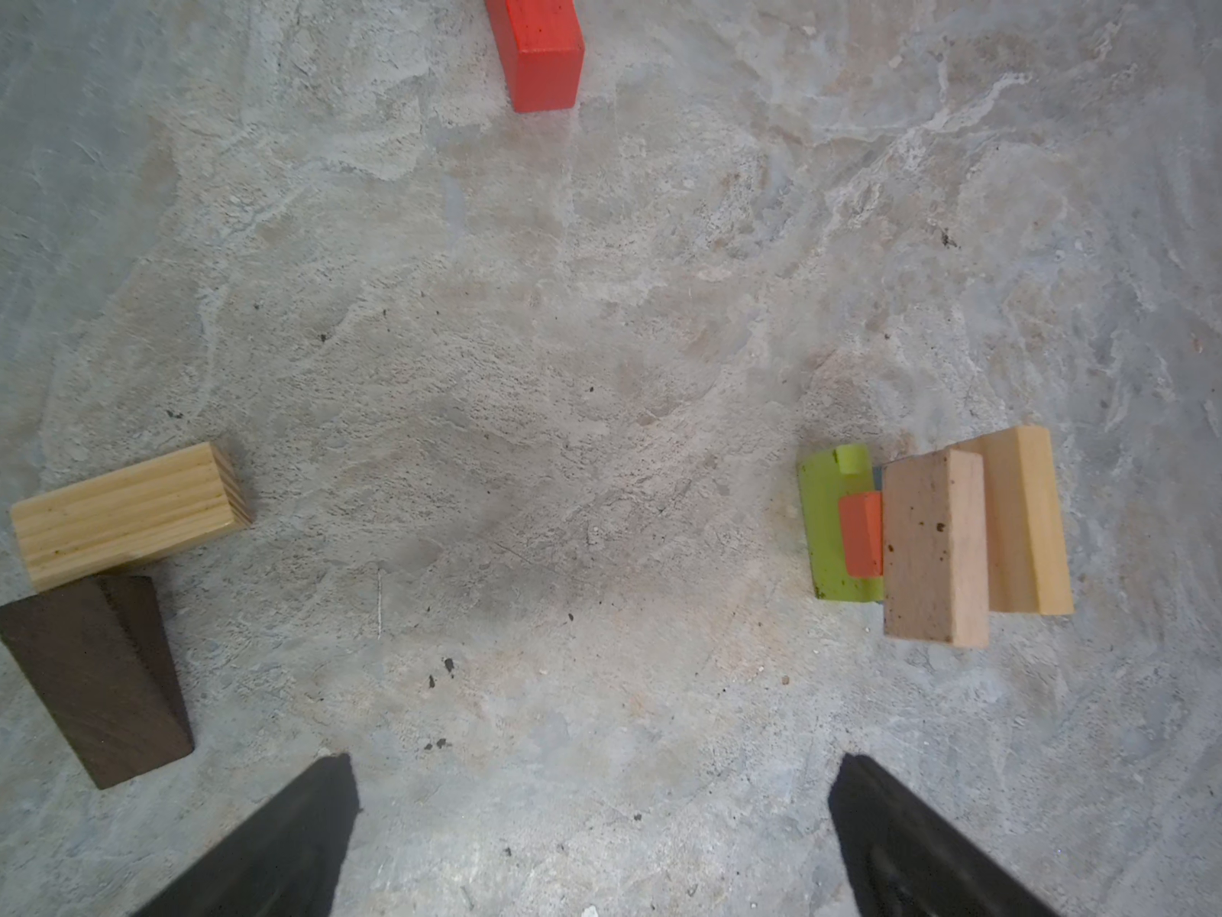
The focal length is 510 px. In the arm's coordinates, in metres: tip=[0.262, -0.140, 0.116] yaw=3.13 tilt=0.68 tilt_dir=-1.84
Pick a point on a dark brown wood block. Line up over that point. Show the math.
Dark brown wood block: at (82, 635)
Going straight down, the gripper lands at: (531, 683)
Error right in the image ~ -0.141 m
Error up in the image ~ 0.021 m
Image right, in the arm's axes = (cos(yaw), sin(yaw)) = (cos(3.13), sin(3.13)) = (-1.000, 0.012)
Image up, in the arm's axes = (-sin(yaw), cos(yaw)) = (-0.012, -1.000)
Move = error right * image right + error up * image up = -0.141 * (-1.000, 0.012) + 0.021 * (-0.012, -1.000) = (0.141, -0.023) m
Target = tip + move = (0.262, -0.140) + (0.141, -0.023) = (0.403, -0.163) m
Length of the move = sqrt(0.141**2 + (-0.023)**2) = 0.143 m
Lined up before moving (within 0.02 m)? 0.143 >= 0.02, so no
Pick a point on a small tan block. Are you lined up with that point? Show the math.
Small tan block: at (937, 590)
Going straight down, the gripper lands at: (531, 683)
Error right in the image ~ 0.123 m
Error up in the image ~ 0.032 m
Image right, in the arm's axes = (cos(yaw), sin(yaw)) = (cos(3.13), sin(3.13)) = (-1.000, 0.012)
Image up, in the arm's axes = (-sin(yaw), cos(yaw)) = (-0.012, -1.000)
Move = error right * image right + error up * image up = 0.123 * (-1.000, 0.012) + 0.032 * (-0.012, -1.000) = (-0.123, -0.031) m
Target = tip + move = (0.262, -0.140) + (-0.123, -0.031) = (0.139, -0.171) m
Length of the move = sqrt((-0.123)**2 + (-0.031)**2) = 0.127 m
Lined up (within 0.02 m)? 0.127 >= 0.02, so no
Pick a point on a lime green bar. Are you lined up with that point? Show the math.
Lime green bar: at (835, 472)
Going straight down, the gripper lands at: (531, 683)
Error right in the image ~ 0.122 m
Error up in the image ~ 0.077 m
Image right, in the arm's axes = (cos(yaw), sin(yaw)) = (cos(3.13), sin(3.13)) = (-1.000, 0.012)
Image up, in the arm's axes = (-sin(yaw), cos(yaw)) = (-0.012, -1.000)
Move = error right * image right + error up * image up = 0.122 * (-1.000, 0.012) + 0.077 * (-0.012, -1.000) = (-0.123, -0.076) m
Target = tip + move = (0.262, -0.140) + (-0.123, -0.076) = (0.139, -0.216) m
Length of the move = sqrt((-0.123)**2 + (-0.076)**2) = 0.145 m
Lined up (within 0.02 m)? 0.145 >= 0.02, so no
